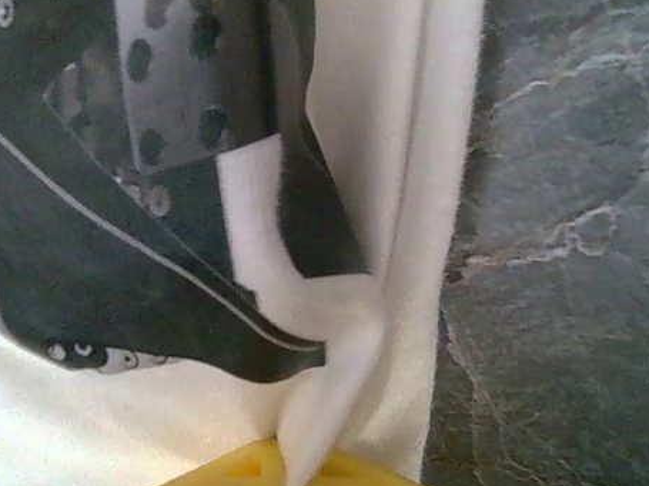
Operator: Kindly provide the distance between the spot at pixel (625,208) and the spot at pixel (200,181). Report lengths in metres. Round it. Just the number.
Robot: 0.05
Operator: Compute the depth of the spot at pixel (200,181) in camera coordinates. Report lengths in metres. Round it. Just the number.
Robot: 0.07
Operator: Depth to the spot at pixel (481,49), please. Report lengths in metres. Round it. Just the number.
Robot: 0.08
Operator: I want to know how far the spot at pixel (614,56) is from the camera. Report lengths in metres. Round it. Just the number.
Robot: 0.07
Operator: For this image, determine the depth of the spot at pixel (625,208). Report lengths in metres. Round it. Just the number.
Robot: 0.07
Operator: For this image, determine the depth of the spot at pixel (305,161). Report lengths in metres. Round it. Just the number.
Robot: 0.08
